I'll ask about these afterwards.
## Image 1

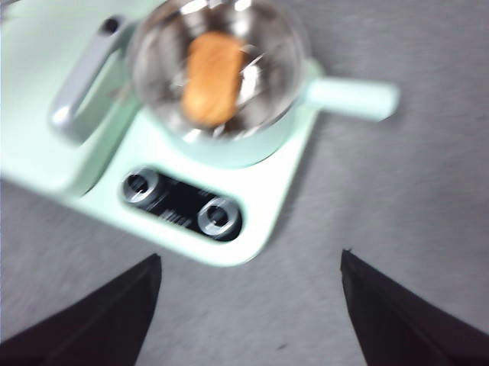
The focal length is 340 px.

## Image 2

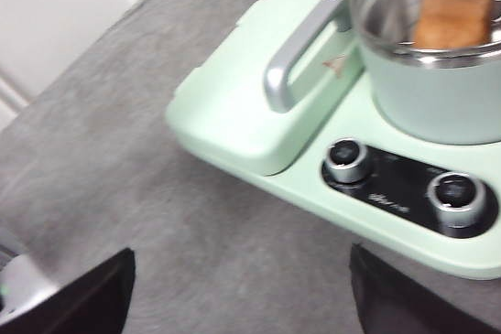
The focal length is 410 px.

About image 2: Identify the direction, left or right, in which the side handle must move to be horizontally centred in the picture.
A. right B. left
B
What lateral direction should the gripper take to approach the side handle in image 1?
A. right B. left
B
